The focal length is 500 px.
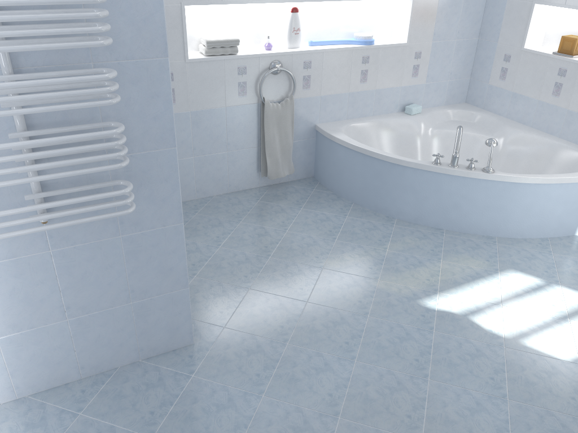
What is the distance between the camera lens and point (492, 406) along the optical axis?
2.12 metres

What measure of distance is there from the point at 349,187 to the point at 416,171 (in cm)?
57

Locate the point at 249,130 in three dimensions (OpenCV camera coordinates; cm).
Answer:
(-28, -62, 363)

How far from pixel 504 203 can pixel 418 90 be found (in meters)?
1.41

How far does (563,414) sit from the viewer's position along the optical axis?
2093 millimetres

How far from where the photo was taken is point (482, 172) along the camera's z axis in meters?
3.15

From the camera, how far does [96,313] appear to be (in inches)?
81.6

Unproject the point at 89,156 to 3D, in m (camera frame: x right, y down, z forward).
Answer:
(-0.66, -0.20, 1.64)

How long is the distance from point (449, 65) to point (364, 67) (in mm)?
862

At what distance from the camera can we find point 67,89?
164 cm

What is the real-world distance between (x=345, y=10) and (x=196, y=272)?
2.28 meters

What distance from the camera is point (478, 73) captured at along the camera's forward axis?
169 inches

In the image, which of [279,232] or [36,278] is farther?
[279,232]

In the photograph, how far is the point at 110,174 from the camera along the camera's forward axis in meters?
1.83

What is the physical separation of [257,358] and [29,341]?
3.15 feet

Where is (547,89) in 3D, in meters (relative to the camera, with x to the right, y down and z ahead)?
(1.94, -0.95, 3.75)

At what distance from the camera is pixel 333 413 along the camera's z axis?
6.77 ft

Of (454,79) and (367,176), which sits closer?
(367,176)

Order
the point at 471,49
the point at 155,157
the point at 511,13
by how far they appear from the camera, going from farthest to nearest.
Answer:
1. the point at 471,49
2. the point at 511,13
3. the point at 155,157

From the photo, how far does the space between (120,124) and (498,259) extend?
2.41 m

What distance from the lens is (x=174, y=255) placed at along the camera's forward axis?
211 centimetres

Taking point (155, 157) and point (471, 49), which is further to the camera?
point (471, 49)

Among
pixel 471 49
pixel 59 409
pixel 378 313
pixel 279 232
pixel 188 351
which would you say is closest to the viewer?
pixel 59 409
